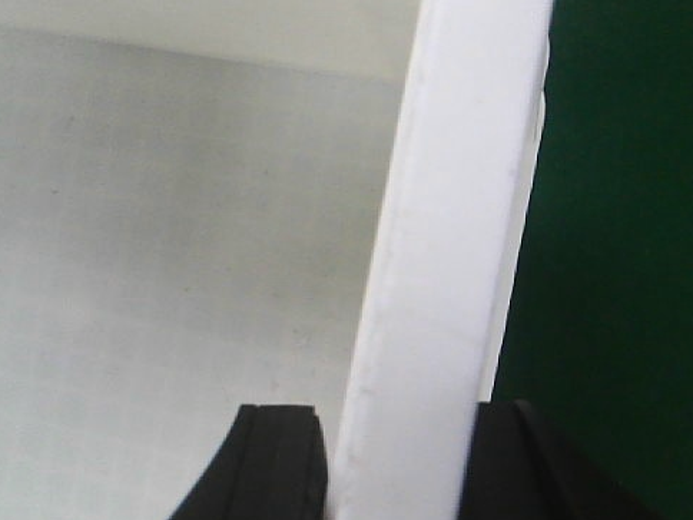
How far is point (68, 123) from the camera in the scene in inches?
13.49

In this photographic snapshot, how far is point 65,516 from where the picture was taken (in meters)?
0.33

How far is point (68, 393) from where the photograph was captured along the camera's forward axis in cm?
33.3

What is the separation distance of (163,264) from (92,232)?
3.8cm

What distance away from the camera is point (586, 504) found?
81mm

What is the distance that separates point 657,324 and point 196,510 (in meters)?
0.32

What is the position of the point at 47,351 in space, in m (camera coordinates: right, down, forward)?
(-0.137, 0.042, 0.337)

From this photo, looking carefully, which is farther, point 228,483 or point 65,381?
point 65,381

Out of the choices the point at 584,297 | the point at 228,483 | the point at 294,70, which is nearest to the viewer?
the point at 228,483

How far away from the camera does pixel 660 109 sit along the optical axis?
0.38 meters

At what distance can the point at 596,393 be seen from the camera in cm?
35.9

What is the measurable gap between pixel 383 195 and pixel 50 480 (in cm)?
19.8

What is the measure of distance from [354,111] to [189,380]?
0.14 metres

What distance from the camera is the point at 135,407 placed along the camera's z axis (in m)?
0.33

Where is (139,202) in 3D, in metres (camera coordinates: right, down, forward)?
(-0.095, -0.026, 0.333)

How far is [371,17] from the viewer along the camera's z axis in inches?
10.00

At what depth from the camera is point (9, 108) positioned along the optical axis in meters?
0.35

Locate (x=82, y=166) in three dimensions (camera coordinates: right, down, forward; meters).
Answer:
(-0.123, -0.043, 0.340)

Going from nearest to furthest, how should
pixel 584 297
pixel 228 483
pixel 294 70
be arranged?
pixel 228 483
pixel 294 70
pixel 584 297

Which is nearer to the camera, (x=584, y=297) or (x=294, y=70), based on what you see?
(x=294, y=70)

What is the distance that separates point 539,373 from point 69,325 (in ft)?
0.76

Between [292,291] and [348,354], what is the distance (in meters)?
0.04

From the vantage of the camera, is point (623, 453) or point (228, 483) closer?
point (228, 483)
